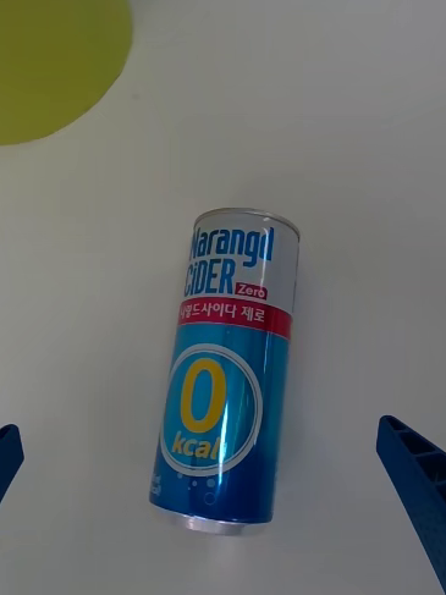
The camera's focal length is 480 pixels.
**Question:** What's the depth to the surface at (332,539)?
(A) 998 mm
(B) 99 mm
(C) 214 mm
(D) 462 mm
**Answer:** C

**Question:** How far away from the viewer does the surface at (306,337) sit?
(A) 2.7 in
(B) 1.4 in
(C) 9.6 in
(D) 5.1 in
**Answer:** C

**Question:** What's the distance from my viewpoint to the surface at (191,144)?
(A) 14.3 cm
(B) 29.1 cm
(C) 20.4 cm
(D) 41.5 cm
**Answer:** B

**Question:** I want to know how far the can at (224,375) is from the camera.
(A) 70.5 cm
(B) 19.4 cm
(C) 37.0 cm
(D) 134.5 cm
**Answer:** B

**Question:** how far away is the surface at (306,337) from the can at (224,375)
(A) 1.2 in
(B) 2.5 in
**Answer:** B

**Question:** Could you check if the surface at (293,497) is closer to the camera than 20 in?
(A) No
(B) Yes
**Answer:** B

